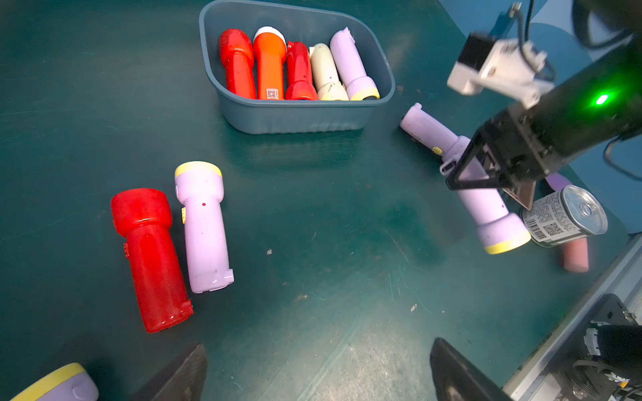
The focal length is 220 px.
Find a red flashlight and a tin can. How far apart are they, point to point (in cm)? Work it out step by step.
Red flashlight: pixel (149, 256), depth ≈ 19.0 cm
Tin can: pixel (562, 214), depth ≈ 30.8 cm
Gap in the image plane ≈ 48.1 cm
Depth gap = 30.8 − 19.0 = 11.8 cm
Distance = √(gap in the image plane² + depth gap²) = √(48.1² + 11.8²) = 49.5 cm
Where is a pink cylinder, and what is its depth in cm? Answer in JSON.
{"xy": [577, 256], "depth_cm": 33.3}
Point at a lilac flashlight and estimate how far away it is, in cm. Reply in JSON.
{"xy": [494, 223], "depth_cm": 26.9}
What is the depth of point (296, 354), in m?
0.225
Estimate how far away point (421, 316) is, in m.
0.270
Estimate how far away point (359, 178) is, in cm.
31.4
